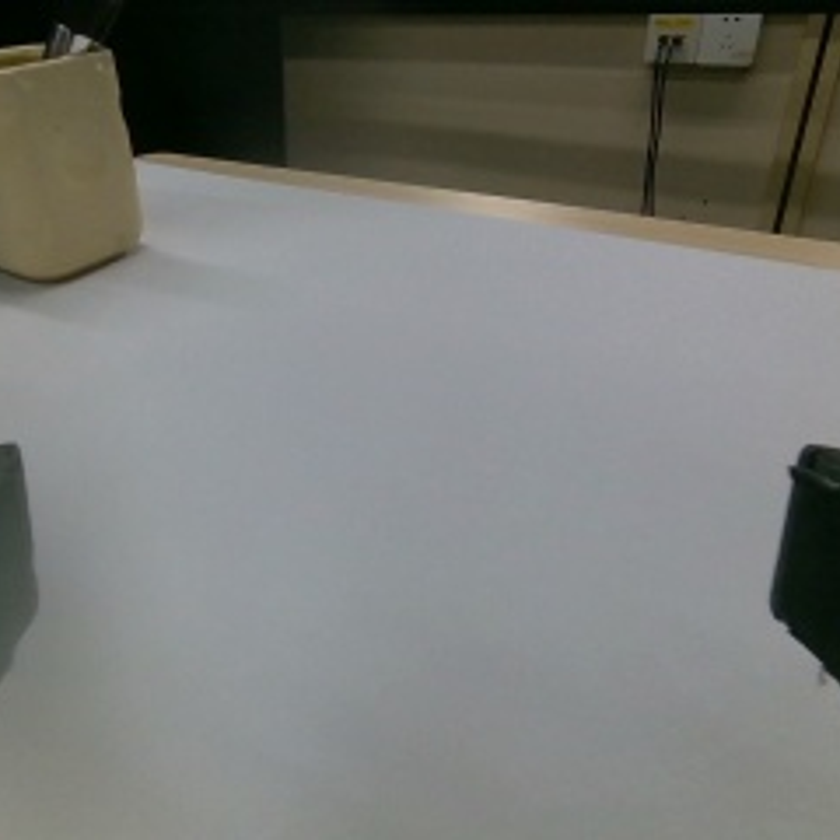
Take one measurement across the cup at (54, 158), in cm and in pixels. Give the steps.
Actual size ≈ 13.5 cm
Opposite edges: (19, 46), (89, 270)
Apparent size = sqrt((89 - 19)^2 + (270 - 46)^2) = 235 px
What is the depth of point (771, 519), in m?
0.218
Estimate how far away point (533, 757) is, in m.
0.162
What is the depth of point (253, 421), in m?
0.282
